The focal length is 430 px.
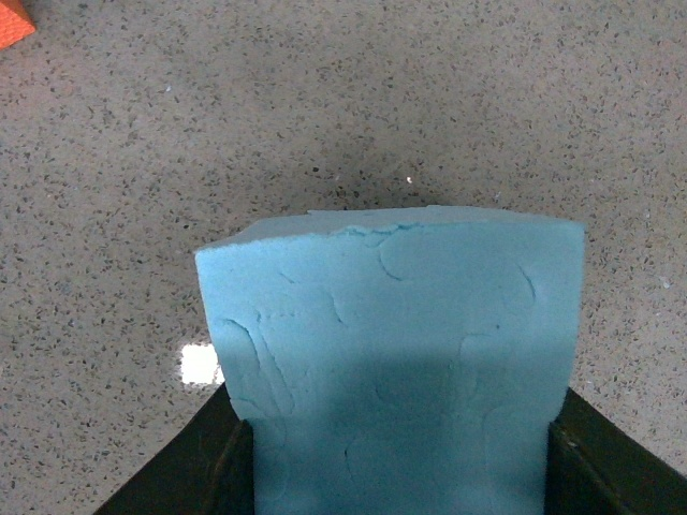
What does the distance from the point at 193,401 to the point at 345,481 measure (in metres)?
0.162

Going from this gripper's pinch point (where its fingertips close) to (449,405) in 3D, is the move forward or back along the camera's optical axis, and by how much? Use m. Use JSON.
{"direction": "back", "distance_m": 0.032}

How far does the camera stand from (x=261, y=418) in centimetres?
7.0

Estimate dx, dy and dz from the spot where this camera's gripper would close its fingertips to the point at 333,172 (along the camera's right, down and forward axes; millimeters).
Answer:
(-15, -65, 118)

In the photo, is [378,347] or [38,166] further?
[38,166]

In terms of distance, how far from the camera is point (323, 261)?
65 mm

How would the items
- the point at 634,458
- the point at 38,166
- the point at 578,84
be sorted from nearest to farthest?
the point at 634,458
the point at 38,166
the point at 578,84

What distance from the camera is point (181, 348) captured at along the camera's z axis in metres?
0.212

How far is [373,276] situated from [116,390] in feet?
0.636

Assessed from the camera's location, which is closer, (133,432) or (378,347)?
(378,347)

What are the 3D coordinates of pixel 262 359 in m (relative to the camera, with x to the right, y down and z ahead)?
(-0.013, 0.015, 0.069)

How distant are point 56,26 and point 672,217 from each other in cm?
33.8

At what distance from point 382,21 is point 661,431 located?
0.271 m

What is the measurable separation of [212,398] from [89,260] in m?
0.168

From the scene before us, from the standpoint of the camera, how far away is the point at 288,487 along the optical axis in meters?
0.073

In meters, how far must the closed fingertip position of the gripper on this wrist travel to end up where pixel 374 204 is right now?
0.130

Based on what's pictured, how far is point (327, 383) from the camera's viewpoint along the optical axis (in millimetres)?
69

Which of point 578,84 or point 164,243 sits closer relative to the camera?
point 164,243

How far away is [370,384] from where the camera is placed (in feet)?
0.226

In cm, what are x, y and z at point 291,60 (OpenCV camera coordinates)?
(-2.6, -10.4, 21.7)

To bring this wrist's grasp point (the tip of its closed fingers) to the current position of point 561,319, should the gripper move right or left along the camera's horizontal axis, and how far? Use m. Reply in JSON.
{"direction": "right", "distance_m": 0.025}

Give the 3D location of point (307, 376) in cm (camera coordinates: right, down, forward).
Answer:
(-0.6, 1.8, 6.9)

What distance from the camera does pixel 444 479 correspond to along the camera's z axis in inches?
2.84

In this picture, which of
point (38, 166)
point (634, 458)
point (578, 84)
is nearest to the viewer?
point (634, 458)

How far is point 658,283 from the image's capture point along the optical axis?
237 millimetres

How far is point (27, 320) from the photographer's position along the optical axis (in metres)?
0.204

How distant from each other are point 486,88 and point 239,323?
0.212m
